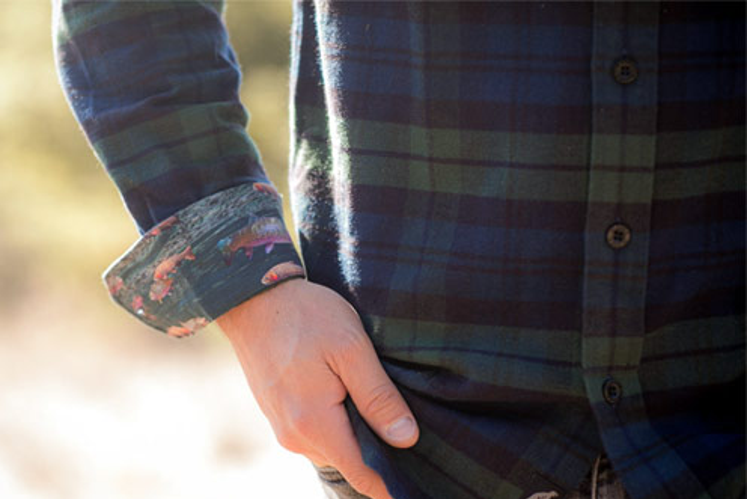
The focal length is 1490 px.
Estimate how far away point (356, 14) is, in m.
0.797
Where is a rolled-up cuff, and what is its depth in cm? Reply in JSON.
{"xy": [205, 261], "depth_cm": 83.1}
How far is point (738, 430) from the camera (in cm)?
76.1
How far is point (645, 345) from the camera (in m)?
0.767
